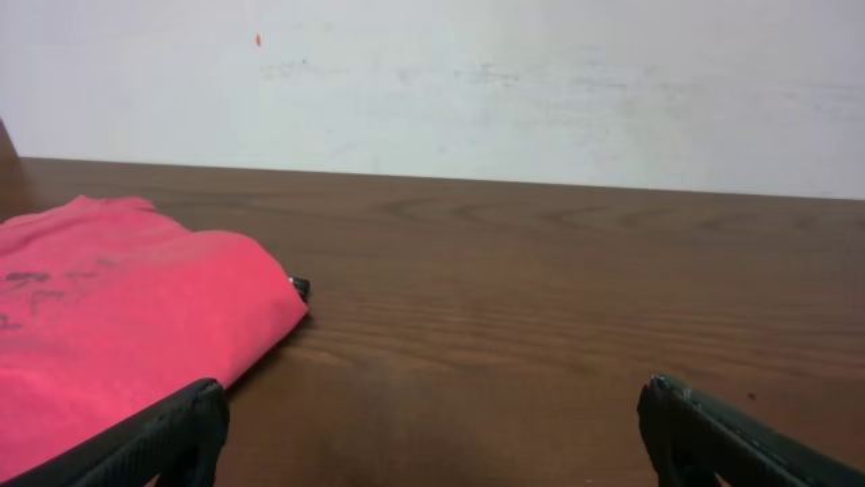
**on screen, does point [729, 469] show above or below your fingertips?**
below

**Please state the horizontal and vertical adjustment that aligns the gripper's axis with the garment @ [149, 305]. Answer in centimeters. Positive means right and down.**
(-17.1, 7.5)

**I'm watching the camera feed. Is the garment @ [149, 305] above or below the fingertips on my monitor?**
above

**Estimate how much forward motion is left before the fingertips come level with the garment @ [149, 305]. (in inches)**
5.8

